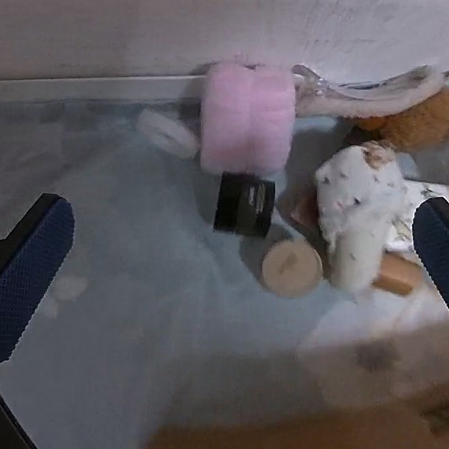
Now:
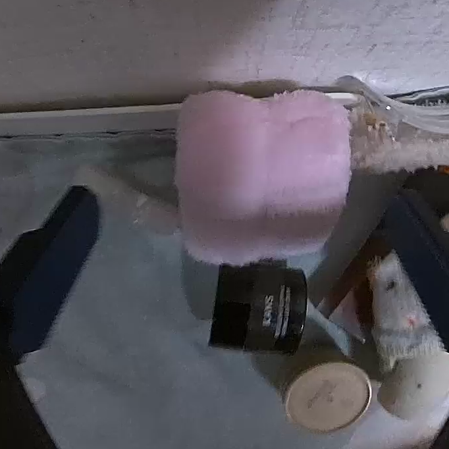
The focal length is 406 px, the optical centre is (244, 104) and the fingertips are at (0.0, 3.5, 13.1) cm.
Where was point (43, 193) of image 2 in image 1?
[105, 139]
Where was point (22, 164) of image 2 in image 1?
[92, 122]
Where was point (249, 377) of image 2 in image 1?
[238, 259]
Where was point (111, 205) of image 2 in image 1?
[152, 141]
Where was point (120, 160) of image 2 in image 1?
[160, 111]
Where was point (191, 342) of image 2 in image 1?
[199, 233]
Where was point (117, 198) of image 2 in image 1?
[156, 137]
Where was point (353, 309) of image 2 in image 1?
[305, 207]
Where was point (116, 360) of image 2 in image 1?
[144, 253]
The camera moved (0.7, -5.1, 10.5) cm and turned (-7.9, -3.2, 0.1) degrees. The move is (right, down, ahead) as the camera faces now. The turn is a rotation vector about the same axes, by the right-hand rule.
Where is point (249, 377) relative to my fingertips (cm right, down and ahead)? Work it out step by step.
In image 1: (238, 259)
Lens distortion: too large to triangulate
Estimated depth ≈ 14.4 cm
Right of the camera ≈ 0.2 cm
Down from the camera ≈ 11.6 cm
From the fingertips = (right, down, depth) - fingertips = (0.2, 11.6, 14.4) - (0.0, 3.5, 13.1) = (0.2, 8.1, 1.3) cm
Would the fingertips close on that exact spot? no
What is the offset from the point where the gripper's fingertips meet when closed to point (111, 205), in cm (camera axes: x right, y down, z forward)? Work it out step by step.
In image 1: (152, 141)
Lens distortion: significant, but it mostly cancels in the depth
Without the rotation = (152, 141) rotated by (7.9, 3.2, -0.1) degrees = (176, 85)
Shift in y = 85 - 205 = -120 px
Pixels from centre = 85 - 104 = -19 px
Depth = (focal length × move down - pixels from centre × move ahead) / shift = (406 × (-5.1) - (-19) × 10.5) / (-120) = (-2070.6 - (-199.5)) / (-120) = -1871.1 / (-120) = 15.6 cm
Right of the camera ≈ -5.4 cm
Down from the camera ≈ 4.1 cm
From the fingertips = (right, down, depth) - fingertips = (-5.4, 4.1, 15.6) - (0.0, 3.5, 13.1) = (-5.4, 0.6, 2.5) cm
Would the fingertips close on that exact spot? no
